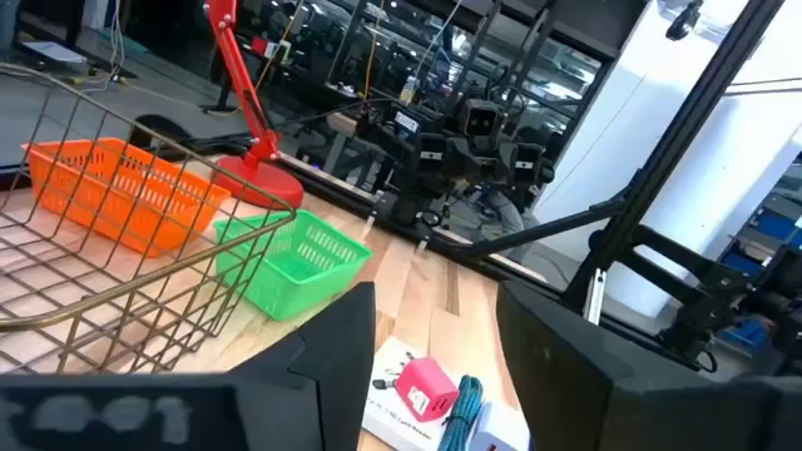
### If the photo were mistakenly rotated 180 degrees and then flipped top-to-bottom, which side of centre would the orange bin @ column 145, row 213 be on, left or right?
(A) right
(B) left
A

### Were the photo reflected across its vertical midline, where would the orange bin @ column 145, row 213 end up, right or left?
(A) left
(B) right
B

